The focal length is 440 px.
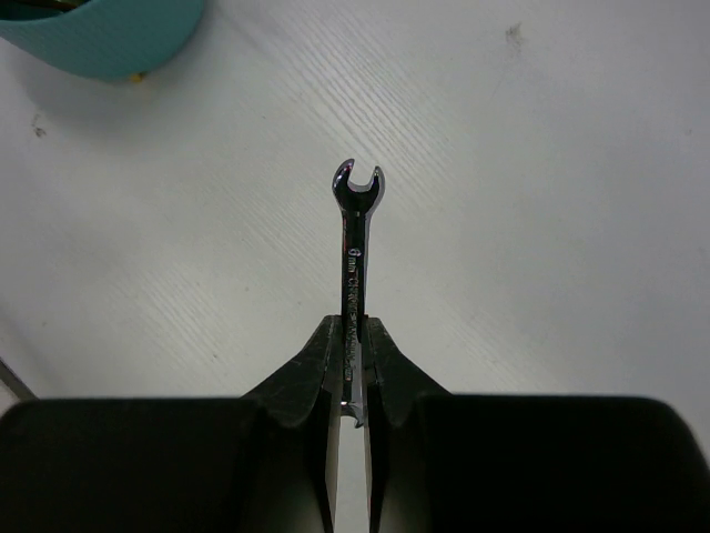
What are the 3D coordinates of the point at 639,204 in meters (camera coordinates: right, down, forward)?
(0.205, -0.042, 0.307)

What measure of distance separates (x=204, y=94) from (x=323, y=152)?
0.10 meters

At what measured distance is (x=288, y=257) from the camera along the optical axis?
316 mm

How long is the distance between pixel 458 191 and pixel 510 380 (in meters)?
0.14

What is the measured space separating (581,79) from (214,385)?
34.4 cm

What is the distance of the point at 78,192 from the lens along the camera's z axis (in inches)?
12.62

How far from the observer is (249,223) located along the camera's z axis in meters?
0.32

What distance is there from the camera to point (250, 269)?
0.32m

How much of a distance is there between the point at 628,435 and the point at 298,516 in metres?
0.05

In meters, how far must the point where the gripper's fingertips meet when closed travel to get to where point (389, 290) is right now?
0.17

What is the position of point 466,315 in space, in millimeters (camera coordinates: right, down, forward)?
(82, 36, 311)

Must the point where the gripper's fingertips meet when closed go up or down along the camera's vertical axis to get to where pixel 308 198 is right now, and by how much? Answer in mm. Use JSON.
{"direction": "up", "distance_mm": 69}

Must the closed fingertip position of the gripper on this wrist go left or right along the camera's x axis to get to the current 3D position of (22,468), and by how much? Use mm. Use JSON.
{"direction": "left", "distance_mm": 23}

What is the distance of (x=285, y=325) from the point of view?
31.6 centimetres

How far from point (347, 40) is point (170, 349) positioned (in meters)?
0.26

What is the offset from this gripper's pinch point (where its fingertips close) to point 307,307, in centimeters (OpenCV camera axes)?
(-3.1, 1.0, 16.6)

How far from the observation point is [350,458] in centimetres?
31.5

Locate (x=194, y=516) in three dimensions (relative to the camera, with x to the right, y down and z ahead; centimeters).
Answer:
(-1.2, 1.9, 3.3)

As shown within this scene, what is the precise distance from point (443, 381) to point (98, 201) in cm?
28.4

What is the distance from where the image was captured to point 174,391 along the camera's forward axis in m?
0.32

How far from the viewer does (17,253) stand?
322 mm

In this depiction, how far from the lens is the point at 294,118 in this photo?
1.034ft
